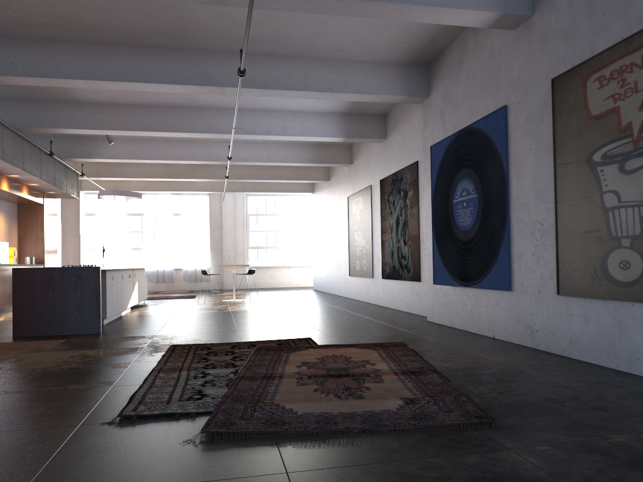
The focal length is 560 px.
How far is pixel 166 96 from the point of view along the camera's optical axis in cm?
993

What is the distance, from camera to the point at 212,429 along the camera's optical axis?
120 inches

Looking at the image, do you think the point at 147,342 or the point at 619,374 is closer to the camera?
the point at 619,374

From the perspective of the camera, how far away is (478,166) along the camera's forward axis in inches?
275

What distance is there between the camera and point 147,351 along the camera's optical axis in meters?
6.19

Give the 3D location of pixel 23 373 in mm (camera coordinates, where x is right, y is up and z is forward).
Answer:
(-2908, -1086, 5029)

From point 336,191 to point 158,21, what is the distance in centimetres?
955

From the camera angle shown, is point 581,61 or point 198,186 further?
point 198,186

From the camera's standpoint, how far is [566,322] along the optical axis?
17.4ft

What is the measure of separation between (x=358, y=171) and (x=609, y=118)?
9296 millimetres

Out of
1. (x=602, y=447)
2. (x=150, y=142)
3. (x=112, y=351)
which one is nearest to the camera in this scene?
(x=602, y=447)

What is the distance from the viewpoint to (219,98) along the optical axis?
10066 mm

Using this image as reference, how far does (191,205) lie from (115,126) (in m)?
11.5

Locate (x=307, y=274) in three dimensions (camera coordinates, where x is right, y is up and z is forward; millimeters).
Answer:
(-1543, -875, 22712)

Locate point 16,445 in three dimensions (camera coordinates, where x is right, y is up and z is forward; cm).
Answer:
(-175, -103, 296)

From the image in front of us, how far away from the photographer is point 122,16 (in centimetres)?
670

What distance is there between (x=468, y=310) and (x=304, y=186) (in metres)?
13.2

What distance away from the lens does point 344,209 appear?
15242 mm

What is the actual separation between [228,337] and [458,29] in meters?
5.03

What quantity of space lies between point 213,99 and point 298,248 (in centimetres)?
1290

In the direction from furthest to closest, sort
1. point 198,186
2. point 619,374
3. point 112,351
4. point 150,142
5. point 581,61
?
point 198,186
point 150,142
point 112,351
point 581,61
point 619,374

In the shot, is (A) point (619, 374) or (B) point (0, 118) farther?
(B) point (0, 118)

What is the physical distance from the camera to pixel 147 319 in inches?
389
